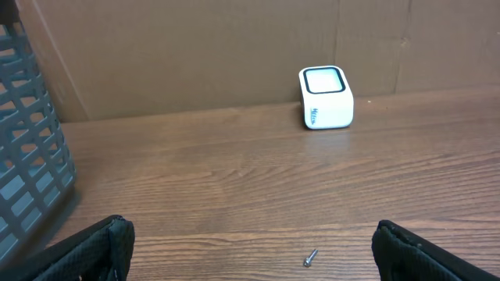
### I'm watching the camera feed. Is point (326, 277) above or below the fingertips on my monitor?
below

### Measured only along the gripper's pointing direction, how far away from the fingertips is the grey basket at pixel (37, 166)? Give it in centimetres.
18.0

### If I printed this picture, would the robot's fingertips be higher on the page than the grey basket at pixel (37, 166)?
no

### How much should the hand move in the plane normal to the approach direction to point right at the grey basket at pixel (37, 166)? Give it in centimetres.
25.1 left, then 8.4 down

